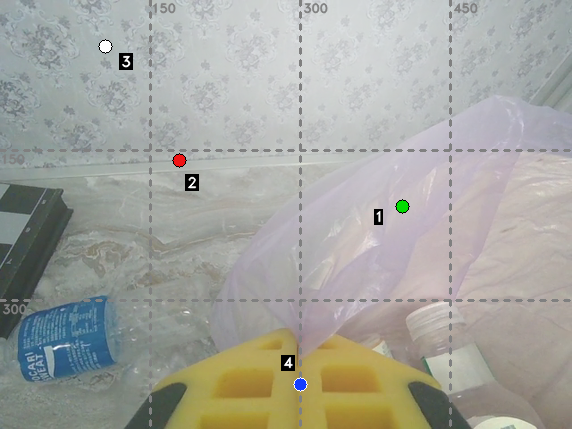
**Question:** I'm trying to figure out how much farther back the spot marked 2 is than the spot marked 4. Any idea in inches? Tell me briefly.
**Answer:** 19 inches behind.

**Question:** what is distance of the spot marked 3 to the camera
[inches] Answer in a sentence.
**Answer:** The camera is 16 inches from the spot marked 3.

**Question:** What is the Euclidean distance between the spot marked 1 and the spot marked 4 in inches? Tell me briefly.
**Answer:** 2 inches

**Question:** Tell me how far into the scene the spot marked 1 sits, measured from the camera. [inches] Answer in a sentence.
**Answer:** I'd estimate 3 inches.

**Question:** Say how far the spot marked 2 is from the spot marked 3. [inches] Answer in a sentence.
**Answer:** The distance is about 7 inches.

